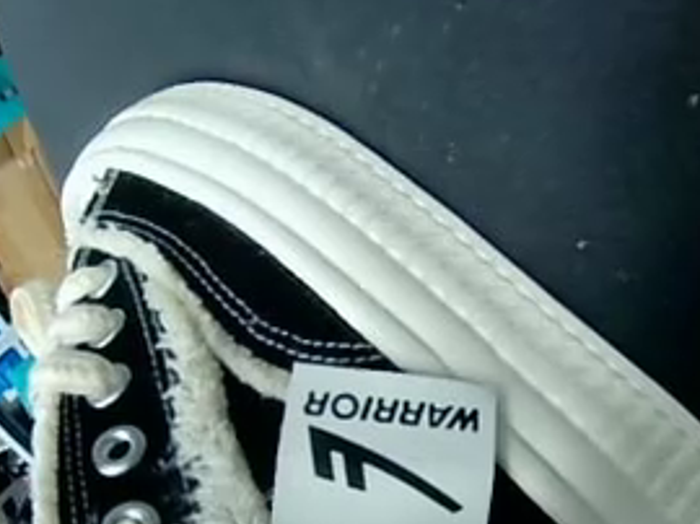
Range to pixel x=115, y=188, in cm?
14.6 cm
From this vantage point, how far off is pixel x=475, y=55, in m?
0.087 m
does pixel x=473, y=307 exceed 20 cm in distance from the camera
no
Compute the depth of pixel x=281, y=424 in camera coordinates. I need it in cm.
9.1 cm
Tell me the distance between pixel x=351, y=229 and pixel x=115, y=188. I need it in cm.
7.8 cm
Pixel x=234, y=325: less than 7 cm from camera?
no
